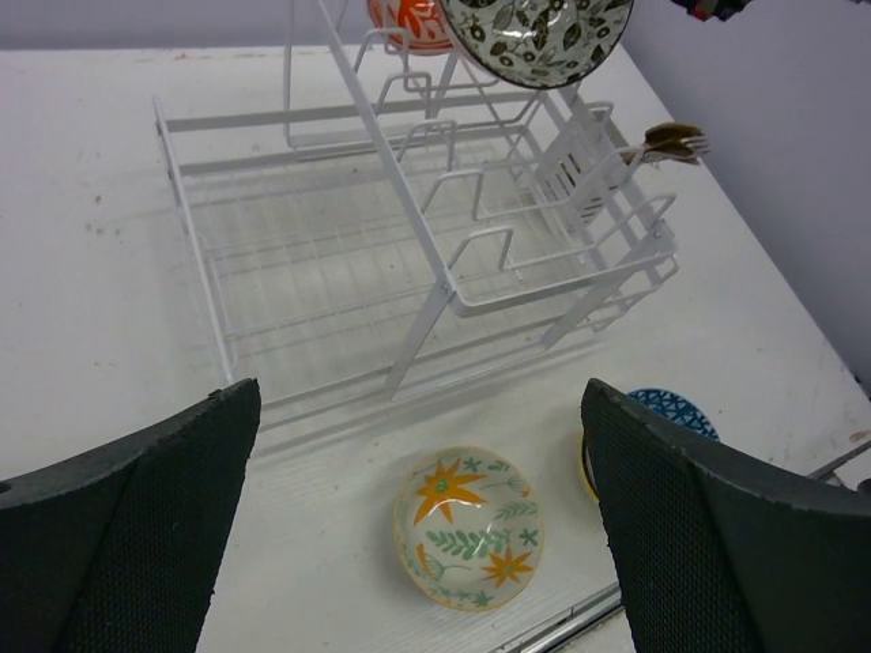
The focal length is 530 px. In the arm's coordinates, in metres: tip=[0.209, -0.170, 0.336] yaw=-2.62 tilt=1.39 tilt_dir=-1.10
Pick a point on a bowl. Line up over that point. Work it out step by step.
Bowl: pixel (467, 516)
Spot straight below the gripper: (319, 564)
Error right in the picture: about 0.121 m
Error up in the picture: about 0.042 m
Picture right, in the arm's axes = (cos(yaw), sin(yaw)) = (cos(-2.62), sin(-2.62)) = (-0.867, -0.498)
Picture up, in the arm's axes = (-sin(yaw), cos(yaw)) = (0.498, -0.867)
Move = error right * picture right + error up * picture up = 0.121 * (-0.867, -0.498) + 0.042 * (0.498, -0.867) = (-0.084, -0.097) m
Target = tip + move = (0.209, -0.170) + (-0.084, -0.097) = (0.125, -0.267) m
Length of the move = sqrt((-0.084)^2 + (-0.097)^2) = 0.128 m
Lined up to begin with (within 0.02 m)? 0.128 >= 0.02, so no
